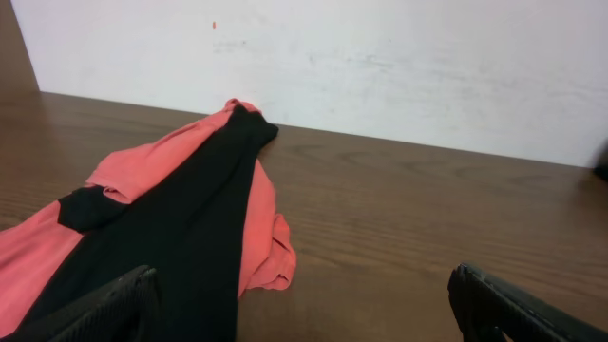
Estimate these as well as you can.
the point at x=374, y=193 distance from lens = 18 inches
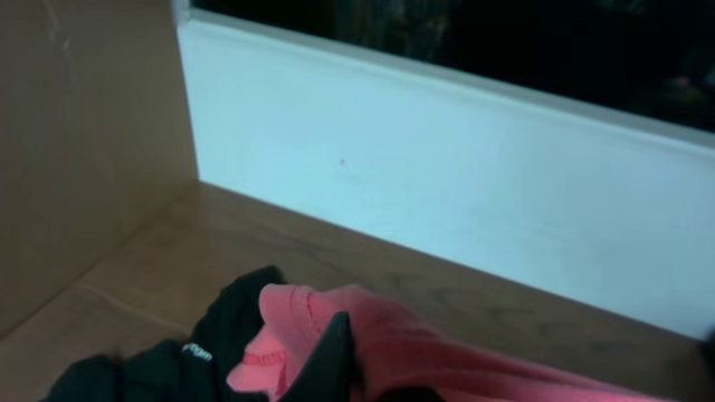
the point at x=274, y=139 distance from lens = 29 inches
